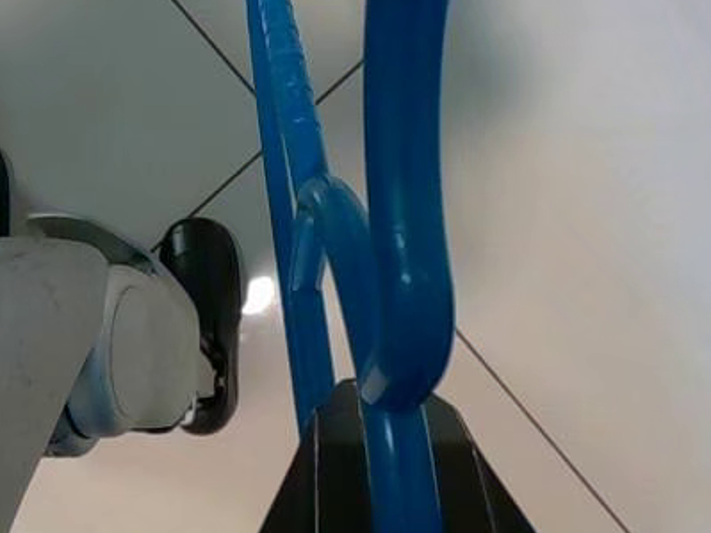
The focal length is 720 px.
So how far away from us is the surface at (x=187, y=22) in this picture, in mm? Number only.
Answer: 579
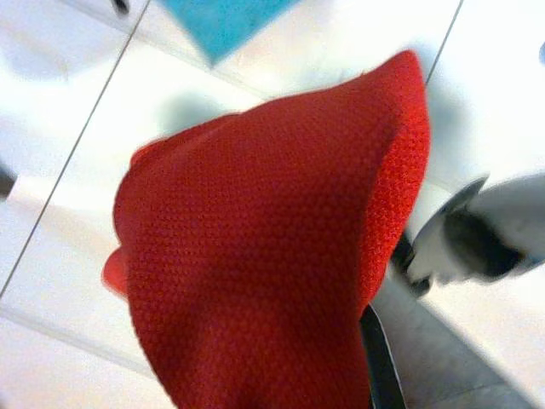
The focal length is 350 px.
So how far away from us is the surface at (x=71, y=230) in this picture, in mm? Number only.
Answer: 641
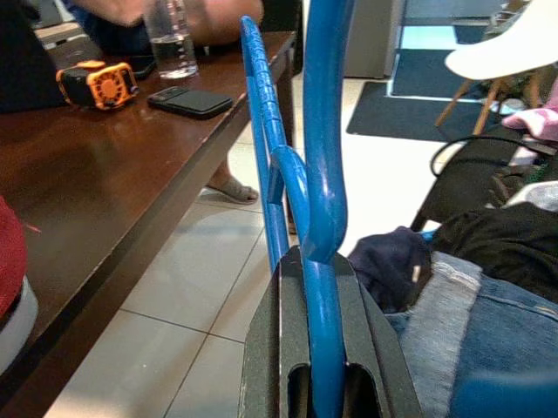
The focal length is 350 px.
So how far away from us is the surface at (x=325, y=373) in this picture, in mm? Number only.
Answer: 66
